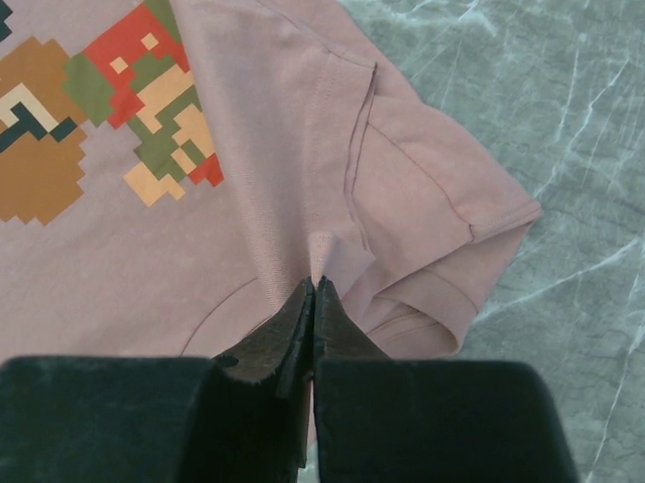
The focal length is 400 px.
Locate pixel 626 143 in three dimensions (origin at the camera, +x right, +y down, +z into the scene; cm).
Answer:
(18.2, -5.9, 24.1)

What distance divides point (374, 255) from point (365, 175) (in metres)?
0.04

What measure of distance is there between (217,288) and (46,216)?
96mm

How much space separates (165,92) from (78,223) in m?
0.08

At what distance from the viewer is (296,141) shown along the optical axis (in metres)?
0.21

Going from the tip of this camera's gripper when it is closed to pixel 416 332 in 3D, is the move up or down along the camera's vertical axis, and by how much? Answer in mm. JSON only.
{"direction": "down", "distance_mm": 35}

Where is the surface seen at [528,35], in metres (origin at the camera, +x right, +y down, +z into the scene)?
(0.117, -0.121, 0.232)

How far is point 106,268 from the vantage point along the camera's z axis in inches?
8.31

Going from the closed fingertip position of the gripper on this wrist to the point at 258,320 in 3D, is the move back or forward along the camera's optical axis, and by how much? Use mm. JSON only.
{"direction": "forward", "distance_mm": 70}

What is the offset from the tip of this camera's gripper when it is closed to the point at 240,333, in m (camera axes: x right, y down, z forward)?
(-0.044, 0.034, 0.070)

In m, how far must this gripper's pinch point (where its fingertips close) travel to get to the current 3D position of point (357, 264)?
0.04

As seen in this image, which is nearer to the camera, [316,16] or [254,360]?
[254,360]

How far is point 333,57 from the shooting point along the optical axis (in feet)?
0.69

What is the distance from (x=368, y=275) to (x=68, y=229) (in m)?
0.16

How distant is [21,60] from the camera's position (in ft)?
0.67

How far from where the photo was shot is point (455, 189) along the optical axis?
213mm

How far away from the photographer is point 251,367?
71 mm

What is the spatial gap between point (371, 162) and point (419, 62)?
67 millimetres

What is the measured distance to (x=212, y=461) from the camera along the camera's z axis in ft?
0.12

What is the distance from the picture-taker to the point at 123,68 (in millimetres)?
208

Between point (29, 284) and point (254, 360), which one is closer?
point (254, 360)

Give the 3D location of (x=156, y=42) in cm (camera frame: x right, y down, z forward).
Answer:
(-9.2, -10.5, 20.9)

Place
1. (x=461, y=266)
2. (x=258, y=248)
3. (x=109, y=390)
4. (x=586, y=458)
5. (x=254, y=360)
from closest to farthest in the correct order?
(x=109, y=390) < (x=254, y=360) < (x=258, y=248) < (x=461, y=266) < (x=586, y=458)

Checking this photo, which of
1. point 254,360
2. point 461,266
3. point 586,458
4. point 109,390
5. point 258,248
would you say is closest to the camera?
point 109,390

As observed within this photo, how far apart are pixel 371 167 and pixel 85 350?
0.18m

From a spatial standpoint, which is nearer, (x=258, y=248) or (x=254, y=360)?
(x=254, y=360)

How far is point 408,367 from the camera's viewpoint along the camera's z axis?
0.110 ft
